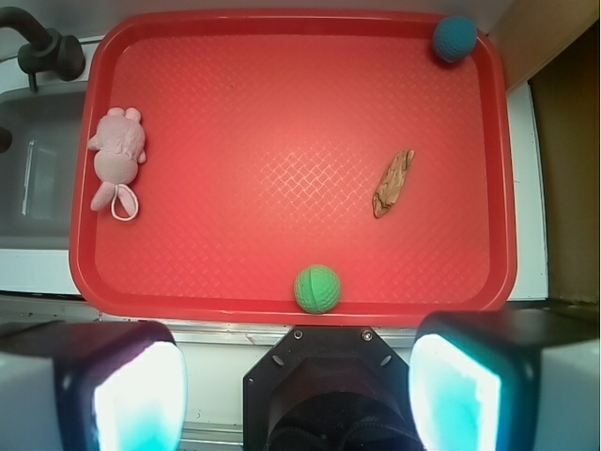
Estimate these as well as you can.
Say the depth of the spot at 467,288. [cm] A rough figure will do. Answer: The depth is 28 cm.
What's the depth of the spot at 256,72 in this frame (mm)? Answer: I'd estimate 307 mm.
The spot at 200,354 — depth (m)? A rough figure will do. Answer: 0.29 m.
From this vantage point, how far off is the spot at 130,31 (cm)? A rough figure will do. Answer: The spot at 130,31 sits about 31 cm away.
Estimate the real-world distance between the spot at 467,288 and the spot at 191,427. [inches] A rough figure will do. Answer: approx 11 in
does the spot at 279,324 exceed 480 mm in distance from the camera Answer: No
